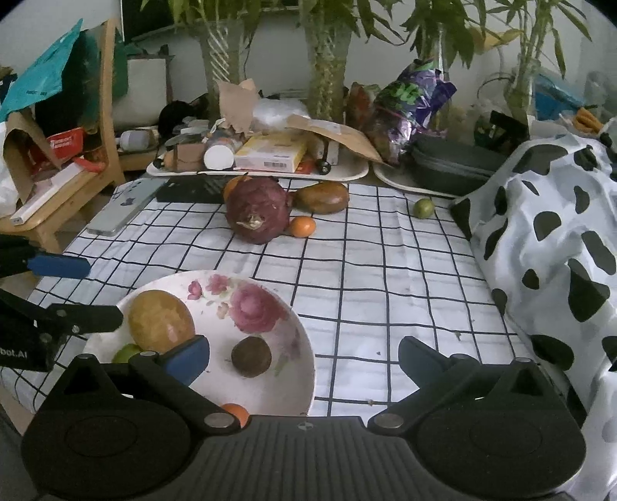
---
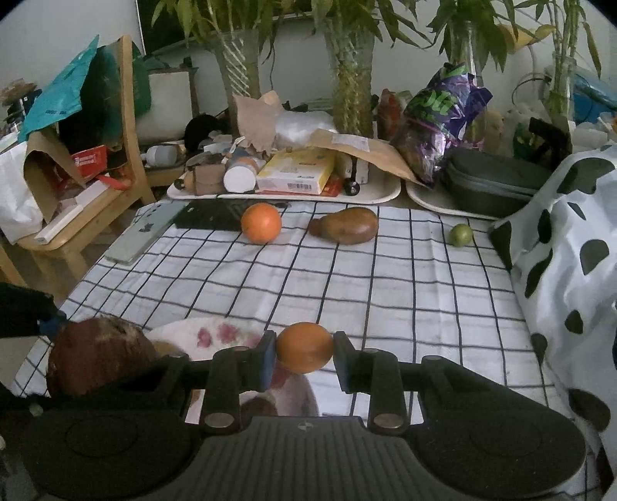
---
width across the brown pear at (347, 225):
4.3 centimetres
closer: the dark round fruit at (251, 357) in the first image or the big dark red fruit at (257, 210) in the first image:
The dark round fruit
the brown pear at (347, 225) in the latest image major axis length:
9.1 centimetres
